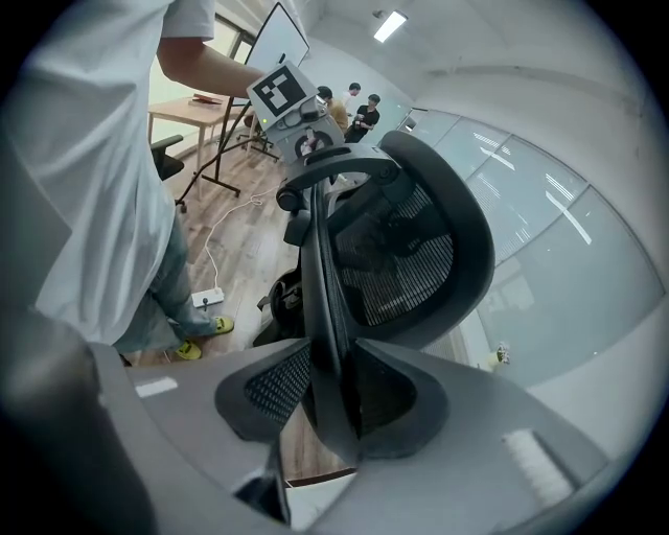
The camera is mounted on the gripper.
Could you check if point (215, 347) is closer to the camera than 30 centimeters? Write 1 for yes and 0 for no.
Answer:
0
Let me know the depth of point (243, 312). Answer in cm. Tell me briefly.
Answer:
Approximately 91.2 centimeters.
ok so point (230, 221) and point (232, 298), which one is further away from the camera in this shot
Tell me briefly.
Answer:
Point (230, 221) lies farther out.
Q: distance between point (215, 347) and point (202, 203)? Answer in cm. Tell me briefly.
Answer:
About 122.1 centimeters, straight-line.
